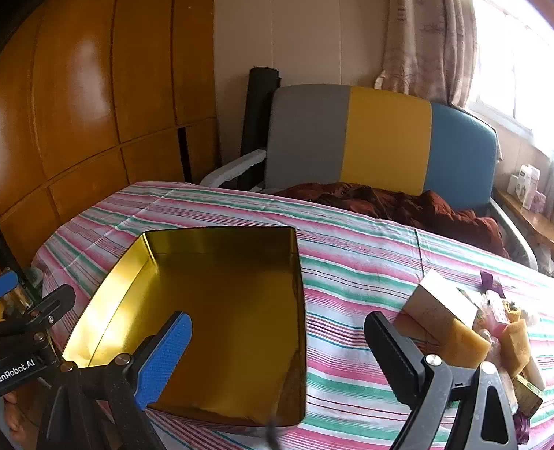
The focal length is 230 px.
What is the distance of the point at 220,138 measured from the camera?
4.804ft

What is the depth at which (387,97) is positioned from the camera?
2.586 feet

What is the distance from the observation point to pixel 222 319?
262mm

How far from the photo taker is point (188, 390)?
0.177 metres

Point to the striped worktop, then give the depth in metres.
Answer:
[356, 255], 0.368 metres

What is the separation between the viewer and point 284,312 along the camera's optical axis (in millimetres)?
271

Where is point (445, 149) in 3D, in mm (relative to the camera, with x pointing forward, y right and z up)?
(730, 720, 346)

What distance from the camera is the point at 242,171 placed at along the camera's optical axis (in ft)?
3.005

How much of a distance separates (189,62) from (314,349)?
1.450 meters

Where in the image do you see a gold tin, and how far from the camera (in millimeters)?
(224,313), 270 millimeters

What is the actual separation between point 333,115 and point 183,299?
0.938 m

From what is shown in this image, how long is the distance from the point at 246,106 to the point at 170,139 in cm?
45.1

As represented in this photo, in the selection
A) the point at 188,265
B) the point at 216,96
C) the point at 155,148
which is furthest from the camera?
the point at 216,96

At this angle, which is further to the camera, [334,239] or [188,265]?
[334,239]

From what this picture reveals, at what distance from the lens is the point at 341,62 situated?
948 millimetres

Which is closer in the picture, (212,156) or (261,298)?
(261,298)

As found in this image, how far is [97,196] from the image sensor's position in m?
0.723

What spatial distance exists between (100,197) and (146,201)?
1.259 ft

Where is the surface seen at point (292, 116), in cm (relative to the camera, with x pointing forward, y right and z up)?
(98.1, 7.2, 51.7)
